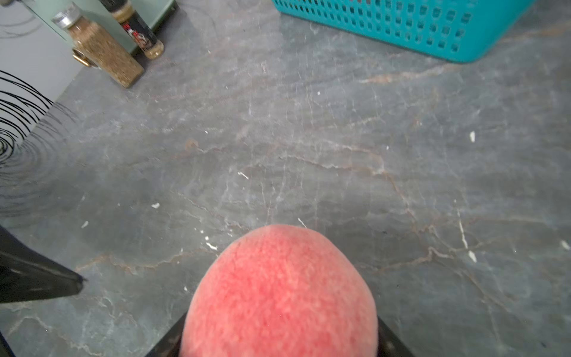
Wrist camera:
Question: Camera-to-point 81,149 range? Use m.
Answer: 0.346 m

Question: Depth to point 305,112, please. Use m.
Answer: 0.226 m

Question: How far is point 396,31 away from point 475,200? Use m.
Answer: 0.167 m

